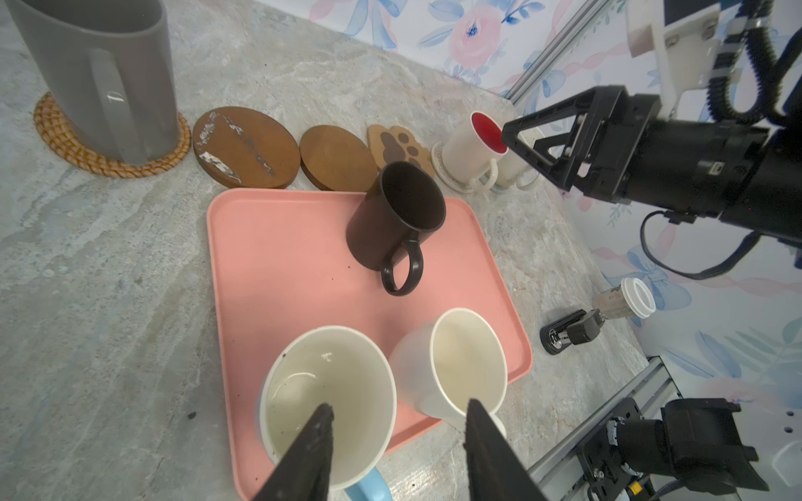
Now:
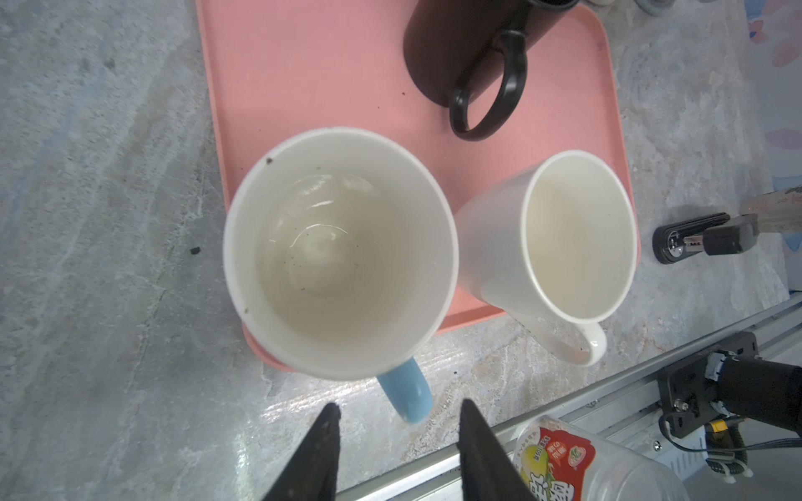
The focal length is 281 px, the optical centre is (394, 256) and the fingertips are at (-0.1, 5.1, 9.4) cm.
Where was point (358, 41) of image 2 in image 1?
[315, 238]
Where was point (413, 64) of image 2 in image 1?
[353, 248]
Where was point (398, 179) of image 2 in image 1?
[355, 348]
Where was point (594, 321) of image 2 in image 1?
[490, 416]
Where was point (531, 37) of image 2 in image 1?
[422, 240]
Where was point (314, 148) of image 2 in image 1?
[307, 340]
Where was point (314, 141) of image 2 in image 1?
[308, 339]
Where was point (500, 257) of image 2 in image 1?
[427, 381]
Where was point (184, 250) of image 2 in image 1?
[183, 416]
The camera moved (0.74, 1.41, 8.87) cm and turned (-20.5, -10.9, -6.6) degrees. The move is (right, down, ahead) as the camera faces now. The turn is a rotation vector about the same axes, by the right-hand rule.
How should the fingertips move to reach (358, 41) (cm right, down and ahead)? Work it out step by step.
Match in image 1: (315, 238)
Lens distortion: small, but non-square pixels can throw off triangulation
Depth by eye ≈ 21.4 cm
Right of the camera ≈ -2.8 cm
Down from the camera ≈ -15.4 cm
Offset = (right, down, depth) - fingertips = (-2.8, -15.4, 21.4) - (-0.1, 5.1, 9.4) = (-2.7, -20.5, 12.0) cm
Would the fingertips close on that exact spot? no
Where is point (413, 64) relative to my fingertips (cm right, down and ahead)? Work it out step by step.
Match in image 1: (353, 248)
Lens distortion: small, but non-square pixels can throw off triangulation
Depth by eye ≈ 22.0 cm
Right of the camera ≈ 1.5 cm
Down from the camera ≈ -14.1 cm
Offset = (right, down, depth) - fingertips = (1.5, -14.1, 22.0) - (-0.1, 5.1, 9.4) = (1.6, -19.2, 12.6) cm
Would the fingertips close on that exact spot? no
